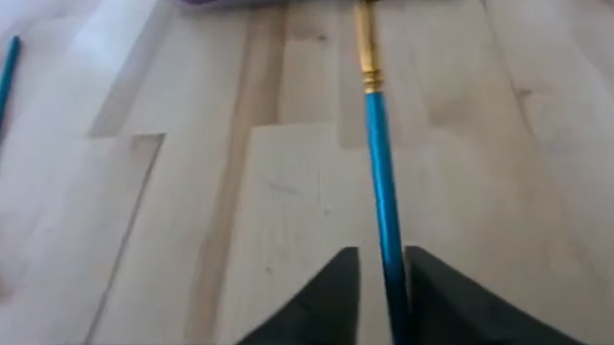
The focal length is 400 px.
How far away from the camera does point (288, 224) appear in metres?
0.164

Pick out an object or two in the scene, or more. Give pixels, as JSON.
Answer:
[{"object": "blue handle", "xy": [388, 262]}]

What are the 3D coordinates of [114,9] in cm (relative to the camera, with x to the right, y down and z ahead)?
(-13.7, -11.7, 30.7)

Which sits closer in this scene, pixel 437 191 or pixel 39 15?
pixel 437 191

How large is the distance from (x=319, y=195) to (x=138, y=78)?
142 mm

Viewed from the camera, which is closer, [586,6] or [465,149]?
[465,149]

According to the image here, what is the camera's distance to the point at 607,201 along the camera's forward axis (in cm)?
14.7

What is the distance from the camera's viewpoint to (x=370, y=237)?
15.4 cm

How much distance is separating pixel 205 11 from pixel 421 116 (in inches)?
6.94

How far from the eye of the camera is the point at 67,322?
0.494ft

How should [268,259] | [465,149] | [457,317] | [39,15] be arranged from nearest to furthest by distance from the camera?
[457,317] < [268,259] < [465,149] < [39,15]

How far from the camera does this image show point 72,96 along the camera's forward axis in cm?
24.3

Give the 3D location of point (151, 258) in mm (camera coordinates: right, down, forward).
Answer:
(-61, 34, 163)

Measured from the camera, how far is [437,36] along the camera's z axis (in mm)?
234

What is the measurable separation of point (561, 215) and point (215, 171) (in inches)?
5.81

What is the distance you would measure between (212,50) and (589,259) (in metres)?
0.226

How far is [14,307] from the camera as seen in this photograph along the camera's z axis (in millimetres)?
158

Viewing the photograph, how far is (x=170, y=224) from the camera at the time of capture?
0.567 feet
